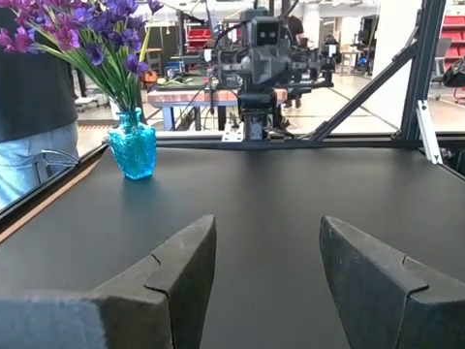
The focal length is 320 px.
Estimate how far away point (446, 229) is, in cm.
43.3
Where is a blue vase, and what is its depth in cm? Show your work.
Location: (132, 135)
Opposite edges: (112, 149), (155, 140)
Size in the image = sqrt((155 - 112)^2 + (149 - 140)^2) = 44 px
Actual size ≈ 8.2 cm
Depth = focal length * actual size / size in the image = 320 * 8.2 / 44 = 59.6 cm
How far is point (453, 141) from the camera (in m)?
0.737
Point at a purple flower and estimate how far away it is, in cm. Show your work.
Location: (68, 39)
Opposite edges: (61, 27), (72, 49)
Size in the image = sqrt((72 - 61)^2 + (49 - 27)^2) = 25 px
Actual size ≈ 3.2 cm
Depth = focal length * actual size / size in the image = 320 * 3.2 / 25 = 41.0 cm
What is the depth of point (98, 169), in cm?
67.8
